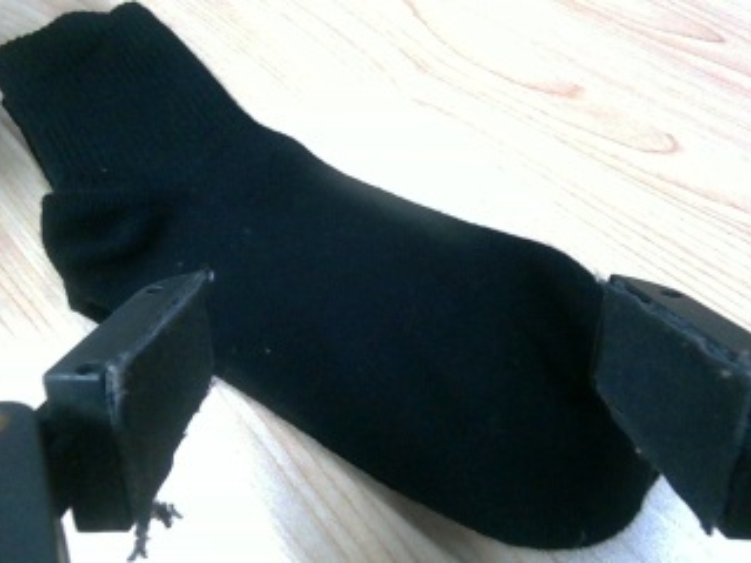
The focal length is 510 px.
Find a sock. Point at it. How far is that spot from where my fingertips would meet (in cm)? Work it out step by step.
Where the fingertips would meet: pixel (391, 310), depth ≈ 11.2 cm
Sock: pixel (402, 322), depth ≈ 14.9 cm
Ahead = object depth - fingertip depth = 14.9 - 11.2 = 3.7 cm
Right of the fingertips ≈ 0.6 cm
Down from the fingertips ≈ 0.6 cm
Total distance = √(ahead² + right² + down²) = √(3.7² + 0.6² + 0.6²) = 3.8 cm
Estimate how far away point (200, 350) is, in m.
0.093
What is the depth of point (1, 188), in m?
0.202
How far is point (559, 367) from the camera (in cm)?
13.4
